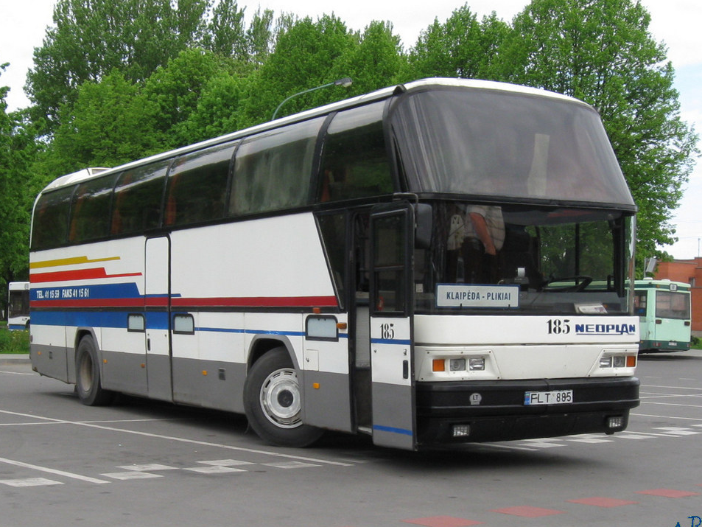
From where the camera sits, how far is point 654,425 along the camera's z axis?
571 inches

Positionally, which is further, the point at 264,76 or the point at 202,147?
the point at 264,76

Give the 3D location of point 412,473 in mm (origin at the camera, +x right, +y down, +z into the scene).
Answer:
(585, 2010, 9843)

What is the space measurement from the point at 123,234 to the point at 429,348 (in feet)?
25.2

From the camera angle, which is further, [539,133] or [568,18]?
[568,18]

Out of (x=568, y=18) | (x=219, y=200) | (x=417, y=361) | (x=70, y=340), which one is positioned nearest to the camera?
(x=417, y=361)

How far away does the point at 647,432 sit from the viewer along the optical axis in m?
13.6

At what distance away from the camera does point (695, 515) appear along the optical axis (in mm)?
7696

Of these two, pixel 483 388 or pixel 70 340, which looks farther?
pixel 70 340

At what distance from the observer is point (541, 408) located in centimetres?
968

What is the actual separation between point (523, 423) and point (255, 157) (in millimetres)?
4704

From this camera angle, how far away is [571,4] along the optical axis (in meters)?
42.9

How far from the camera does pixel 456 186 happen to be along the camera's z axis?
951 cm

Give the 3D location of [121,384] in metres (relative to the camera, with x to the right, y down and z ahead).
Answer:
(-3.54, 1.87, 15.91)

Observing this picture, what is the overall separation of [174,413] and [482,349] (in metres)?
7.90

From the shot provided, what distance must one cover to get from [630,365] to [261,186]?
15.3ft

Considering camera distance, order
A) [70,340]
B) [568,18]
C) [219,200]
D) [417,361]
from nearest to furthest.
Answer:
[417,361] → [219,200] → [70,340] → [568,18]

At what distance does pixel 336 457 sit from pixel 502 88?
13.9 ft

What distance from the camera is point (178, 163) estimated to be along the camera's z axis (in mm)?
14294

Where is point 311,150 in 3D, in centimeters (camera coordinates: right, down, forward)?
(-43, -123, 1120)

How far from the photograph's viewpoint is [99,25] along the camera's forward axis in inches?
2572

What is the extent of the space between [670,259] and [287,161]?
1508 inches

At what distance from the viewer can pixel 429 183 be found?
9478mm
